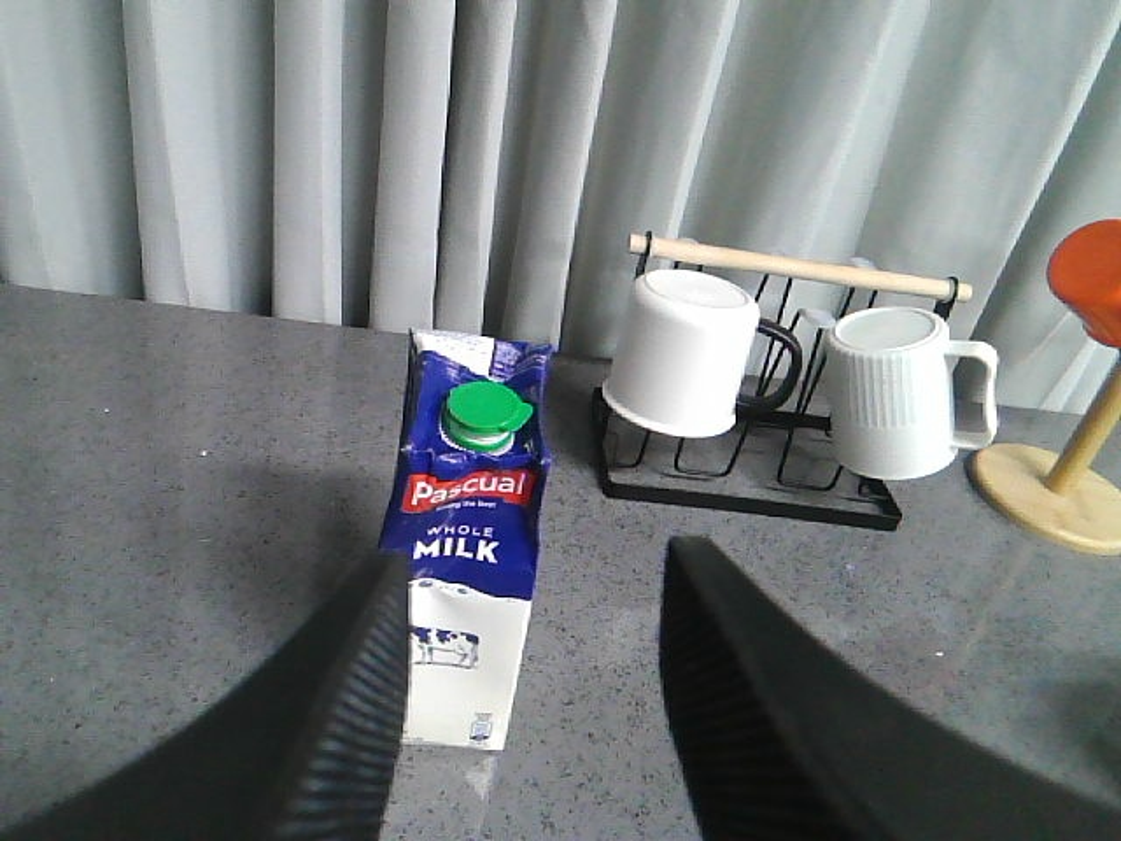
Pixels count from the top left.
Can you estimate how wide the milk seen at 470,561 actually is? Give it in millimetres. Tell me briefly.
Around 67 mm across.
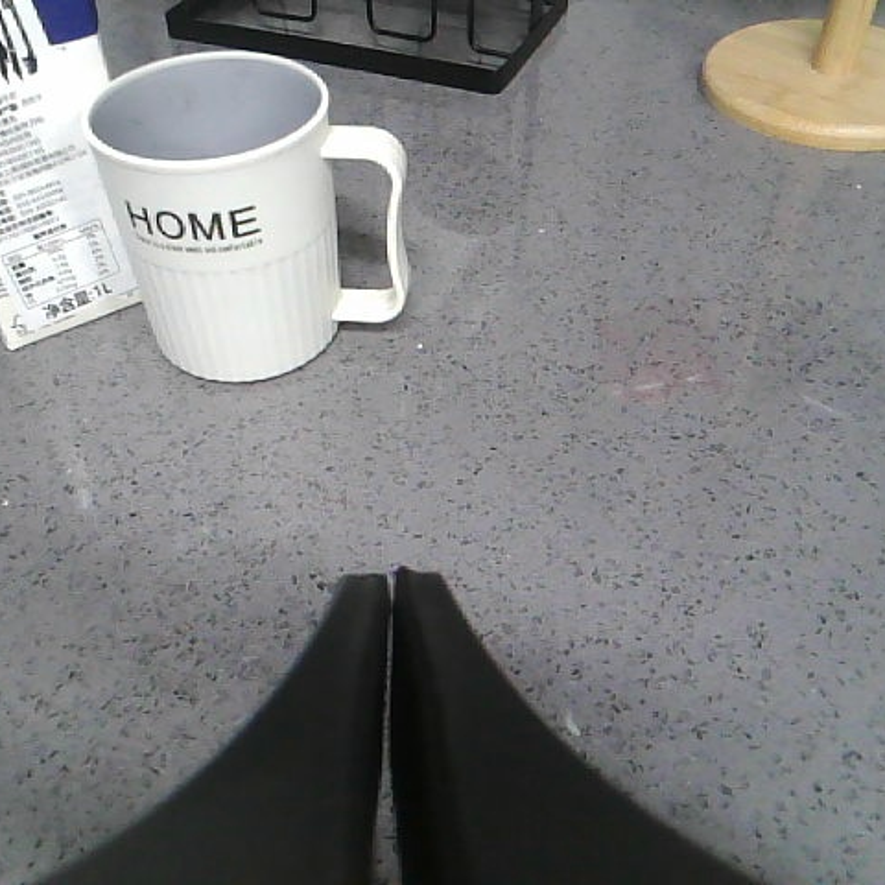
Can you estimate how wide the cup seen at 229,212 actually is? Give it in millimetres. Tell me briefly.
Around 101 mm across.
